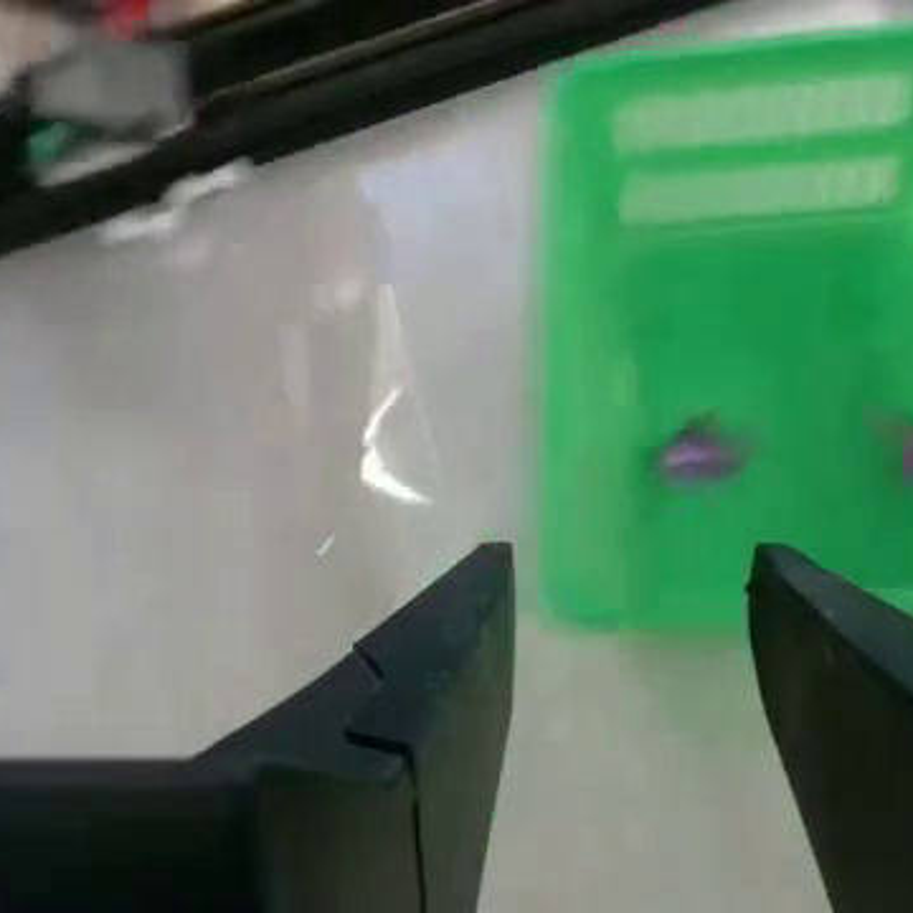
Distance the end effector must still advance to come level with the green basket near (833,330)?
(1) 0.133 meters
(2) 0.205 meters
1
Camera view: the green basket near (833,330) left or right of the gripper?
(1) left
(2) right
2
